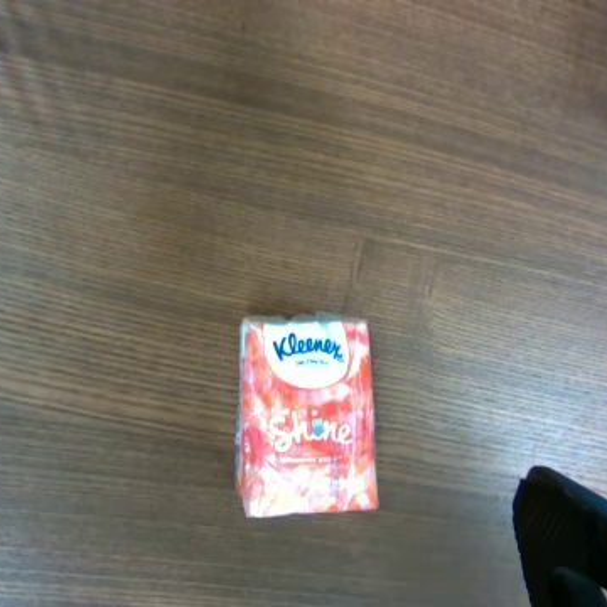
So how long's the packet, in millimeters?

roughly 74mm

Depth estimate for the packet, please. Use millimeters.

roughly 207mm

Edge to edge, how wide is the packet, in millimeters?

roughly 52mm

